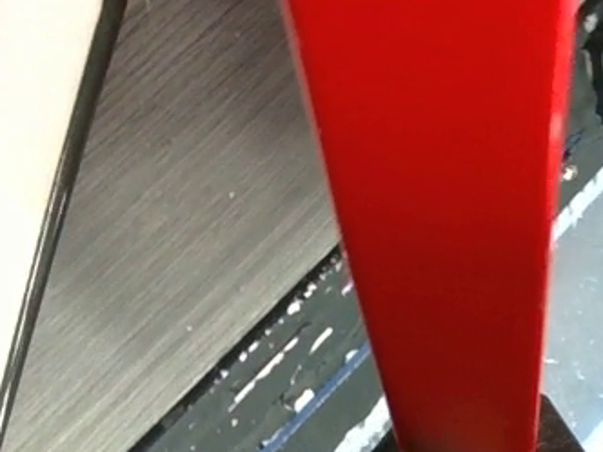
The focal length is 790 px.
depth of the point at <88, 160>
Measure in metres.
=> 0.235 m
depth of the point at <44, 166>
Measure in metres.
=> 0.223 m
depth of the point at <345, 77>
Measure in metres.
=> 0.052 m
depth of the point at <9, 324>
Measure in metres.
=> 0.243 m
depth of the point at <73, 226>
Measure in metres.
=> 0.243 m
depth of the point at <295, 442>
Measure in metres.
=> 0.367 m
